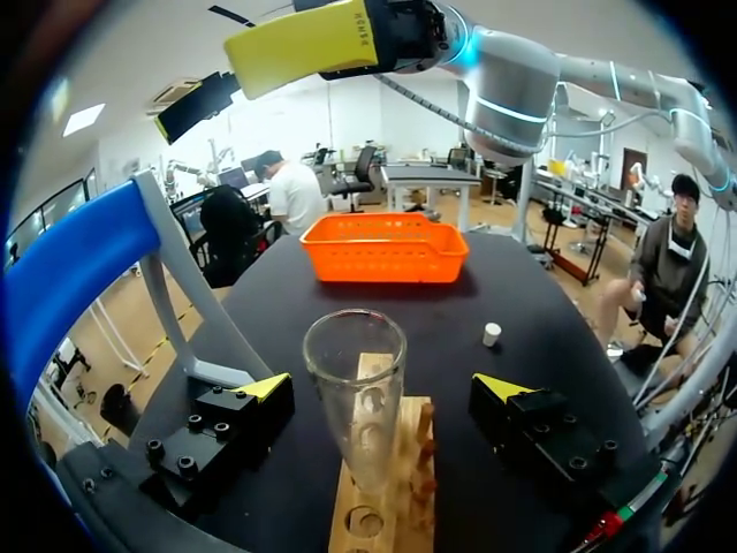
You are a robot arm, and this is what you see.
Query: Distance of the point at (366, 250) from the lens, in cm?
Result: roughly 40.4 cm
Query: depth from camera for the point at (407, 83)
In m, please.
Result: roughly 3.619 m
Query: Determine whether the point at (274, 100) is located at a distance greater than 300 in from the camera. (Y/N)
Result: N
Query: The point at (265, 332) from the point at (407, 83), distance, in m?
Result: roughly 5.367 m
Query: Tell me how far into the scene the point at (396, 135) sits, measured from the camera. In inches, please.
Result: roughly 167.2 in
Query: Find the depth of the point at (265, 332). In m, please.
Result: roughly 0.346 m
